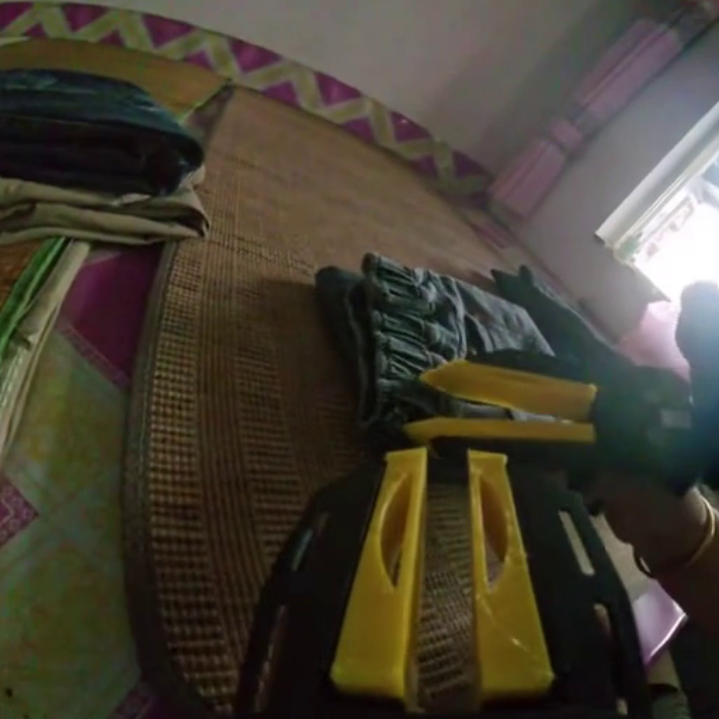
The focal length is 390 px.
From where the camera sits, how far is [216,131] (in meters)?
0.932

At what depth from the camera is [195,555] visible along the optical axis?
22.5 cm

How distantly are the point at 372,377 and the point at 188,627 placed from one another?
252 millimetres

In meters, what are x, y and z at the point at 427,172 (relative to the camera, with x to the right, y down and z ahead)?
(0.365, -1.177, 2.361)

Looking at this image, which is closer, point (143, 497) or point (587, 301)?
point (143, 497)

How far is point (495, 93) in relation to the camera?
2.091 meters

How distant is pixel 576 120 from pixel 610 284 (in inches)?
41.12

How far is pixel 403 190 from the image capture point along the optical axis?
146.2 centimetres

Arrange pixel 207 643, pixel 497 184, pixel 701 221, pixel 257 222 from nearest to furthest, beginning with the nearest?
pixel 207 643
pixel 257 222
pixel 701 221
pixel 497 184

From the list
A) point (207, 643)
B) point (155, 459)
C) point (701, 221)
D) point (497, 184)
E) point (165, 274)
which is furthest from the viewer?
point (497, 184)

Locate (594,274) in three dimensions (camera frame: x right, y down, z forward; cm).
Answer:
(124.3, -52.4, 192.2)

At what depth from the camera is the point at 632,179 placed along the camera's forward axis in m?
1.783

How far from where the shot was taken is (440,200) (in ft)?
5.746

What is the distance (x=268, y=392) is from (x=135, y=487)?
0.152m

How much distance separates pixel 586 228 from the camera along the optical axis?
1.988 metres

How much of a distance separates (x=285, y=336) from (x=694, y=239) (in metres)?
2.328

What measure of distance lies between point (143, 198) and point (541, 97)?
2.625 meters

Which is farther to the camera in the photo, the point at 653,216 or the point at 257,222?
the point at 653,216

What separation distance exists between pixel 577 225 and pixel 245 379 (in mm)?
2278

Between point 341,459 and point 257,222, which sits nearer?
point 341,459

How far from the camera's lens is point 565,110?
2044 millimetres

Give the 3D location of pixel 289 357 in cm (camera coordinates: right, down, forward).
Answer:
(-7.2, -0.4, 42.0)

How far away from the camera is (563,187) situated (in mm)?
2119
